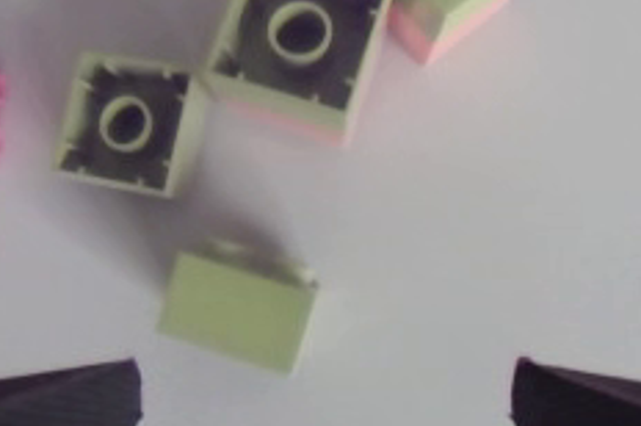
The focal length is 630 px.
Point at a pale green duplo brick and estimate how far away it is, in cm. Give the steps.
Location: (238, 302)
Edges: (172, 282), (307, 324)
Size in the image = √((307 − 172)² + (324 − 282)²) = 141 px
Actual size ≈ 3.1 cm
Distance = focal length × actual size / size in the image = 630 × 3.1 / 141 = 13.9 cm
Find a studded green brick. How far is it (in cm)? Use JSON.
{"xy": [134, 117], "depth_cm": 14.9}
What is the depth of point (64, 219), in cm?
16.6
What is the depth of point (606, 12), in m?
0.167
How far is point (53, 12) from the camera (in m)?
0.170
